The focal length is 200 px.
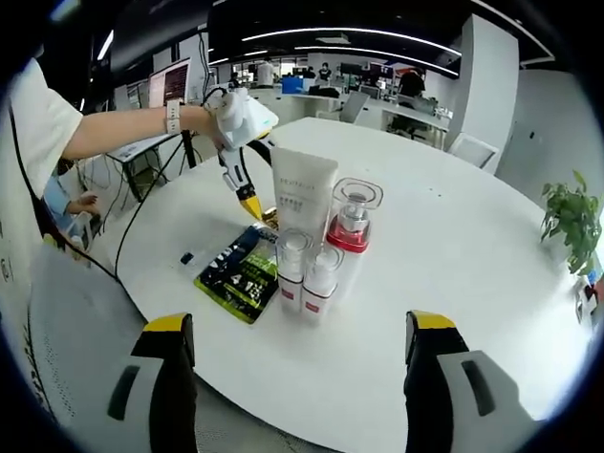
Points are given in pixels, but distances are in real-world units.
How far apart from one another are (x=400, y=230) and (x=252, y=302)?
295 mm

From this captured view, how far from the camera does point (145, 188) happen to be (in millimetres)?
1731

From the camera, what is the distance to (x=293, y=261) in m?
0.172

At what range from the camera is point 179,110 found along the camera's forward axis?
0.224 m

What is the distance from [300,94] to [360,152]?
2.162m

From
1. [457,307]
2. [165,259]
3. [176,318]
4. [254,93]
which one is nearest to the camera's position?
[176,318]

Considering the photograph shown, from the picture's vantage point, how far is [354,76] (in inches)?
155.78

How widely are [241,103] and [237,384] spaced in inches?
12.93

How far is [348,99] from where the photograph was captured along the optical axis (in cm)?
188.1

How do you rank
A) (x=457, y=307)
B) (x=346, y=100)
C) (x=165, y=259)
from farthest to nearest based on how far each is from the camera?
1. (x=346, y=100)
2. (x=165, y=259)
3. (x=457, y=307)

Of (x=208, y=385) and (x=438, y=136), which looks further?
(x=438, y=136)

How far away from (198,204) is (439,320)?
1.510ft

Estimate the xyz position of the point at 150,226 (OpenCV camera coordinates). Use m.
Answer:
(-0.333, -0.001, 0.355)

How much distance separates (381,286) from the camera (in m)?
0.270

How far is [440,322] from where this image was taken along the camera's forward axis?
79 mm

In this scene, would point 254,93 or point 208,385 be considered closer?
point 208,385

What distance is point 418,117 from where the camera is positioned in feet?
6.139

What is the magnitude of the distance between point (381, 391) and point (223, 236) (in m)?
0.339

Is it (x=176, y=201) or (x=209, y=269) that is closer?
(x=209, y=269)

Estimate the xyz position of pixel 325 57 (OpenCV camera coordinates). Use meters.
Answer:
(0.667, -4.709, 4.165)

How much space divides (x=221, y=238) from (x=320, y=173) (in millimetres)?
250

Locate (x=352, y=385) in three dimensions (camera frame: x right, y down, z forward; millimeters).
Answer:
(56, 177, 169)

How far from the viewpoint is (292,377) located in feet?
0.587
